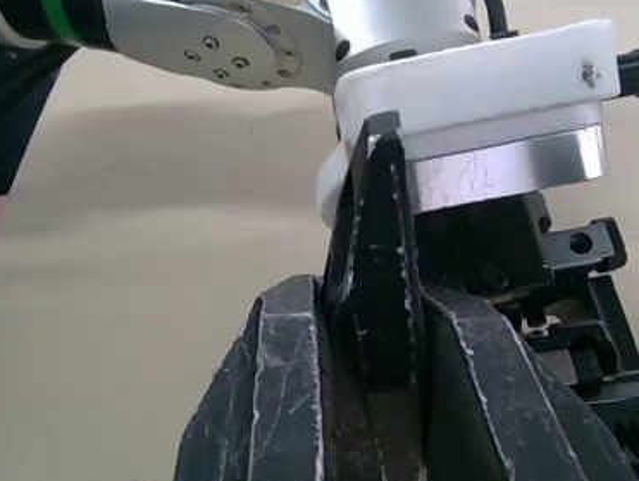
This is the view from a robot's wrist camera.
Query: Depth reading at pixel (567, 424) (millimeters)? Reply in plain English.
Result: I'd estimate 64 mm.
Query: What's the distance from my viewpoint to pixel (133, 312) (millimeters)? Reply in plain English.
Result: About 224 mm from the camera.
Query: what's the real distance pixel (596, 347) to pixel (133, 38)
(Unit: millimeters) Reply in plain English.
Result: Around 168 mm, point to point.
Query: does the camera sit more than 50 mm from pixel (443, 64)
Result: Yep
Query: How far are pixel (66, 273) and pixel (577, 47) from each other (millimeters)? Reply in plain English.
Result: roughly 194 mm
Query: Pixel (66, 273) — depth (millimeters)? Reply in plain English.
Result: About 242 mm.
